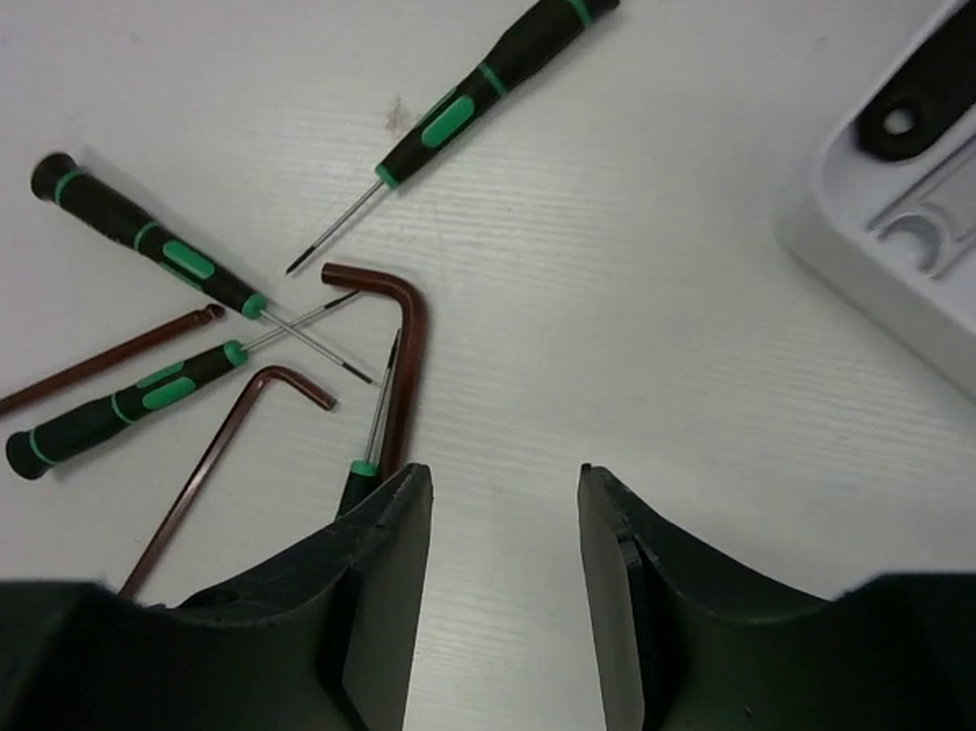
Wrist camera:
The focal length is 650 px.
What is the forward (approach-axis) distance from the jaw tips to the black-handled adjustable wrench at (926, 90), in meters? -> approximately 0.115m
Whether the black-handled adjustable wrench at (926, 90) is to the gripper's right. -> yes
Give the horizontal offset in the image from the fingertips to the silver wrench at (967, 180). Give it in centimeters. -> right 14.1cm
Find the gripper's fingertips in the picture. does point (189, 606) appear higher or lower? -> lower
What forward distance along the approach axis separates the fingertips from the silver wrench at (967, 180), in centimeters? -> approximately 9.5cm
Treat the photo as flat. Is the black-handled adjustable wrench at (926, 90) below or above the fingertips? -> above
